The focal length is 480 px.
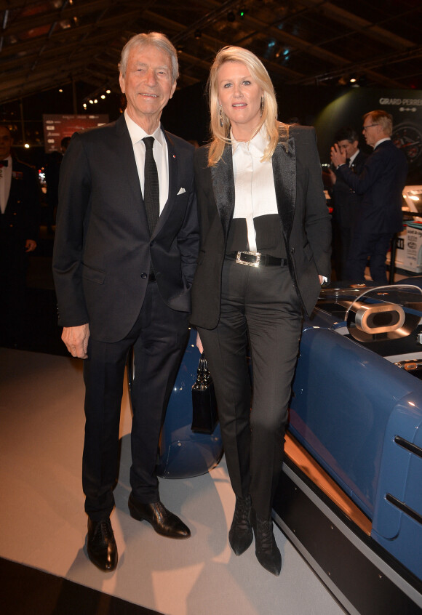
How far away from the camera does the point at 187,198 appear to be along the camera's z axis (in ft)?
6.09

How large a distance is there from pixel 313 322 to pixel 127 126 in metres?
1.05

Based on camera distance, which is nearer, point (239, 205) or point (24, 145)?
point (239, 205)

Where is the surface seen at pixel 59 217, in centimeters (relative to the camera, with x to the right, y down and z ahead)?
(-53, -31, 167)

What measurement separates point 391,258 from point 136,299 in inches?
179

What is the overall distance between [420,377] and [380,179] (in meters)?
3.51

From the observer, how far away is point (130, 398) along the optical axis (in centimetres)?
231

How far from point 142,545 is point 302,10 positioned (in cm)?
1105

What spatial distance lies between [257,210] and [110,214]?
1.70ft

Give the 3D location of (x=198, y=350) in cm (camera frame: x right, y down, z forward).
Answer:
(-6, 20, 224)

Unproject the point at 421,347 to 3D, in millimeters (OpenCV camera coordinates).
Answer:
(761, 146, 1739)

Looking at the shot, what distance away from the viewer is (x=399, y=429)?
133 cm

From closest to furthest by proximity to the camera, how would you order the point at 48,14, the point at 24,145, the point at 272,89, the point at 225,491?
the point at 272,89 < the point at 225,491 < the point at 48,14 < the point at 24,145

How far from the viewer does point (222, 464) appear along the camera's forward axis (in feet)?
8.31

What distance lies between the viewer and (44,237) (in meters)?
11.3

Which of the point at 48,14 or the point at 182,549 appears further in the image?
the point at 48,14

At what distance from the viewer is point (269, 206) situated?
66.7 inches

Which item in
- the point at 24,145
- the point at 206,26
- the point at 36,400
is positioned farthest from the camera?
the point at 24,145

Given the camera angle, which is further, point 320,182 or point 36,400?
point 36,400

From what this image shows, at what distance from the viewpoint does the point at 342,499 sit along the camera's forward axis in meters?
1.80

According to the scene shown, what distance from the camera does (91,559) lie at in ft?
6.18

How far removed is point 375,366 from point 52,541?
4.90 ft

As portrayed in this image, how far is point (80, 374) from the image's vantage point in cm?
366
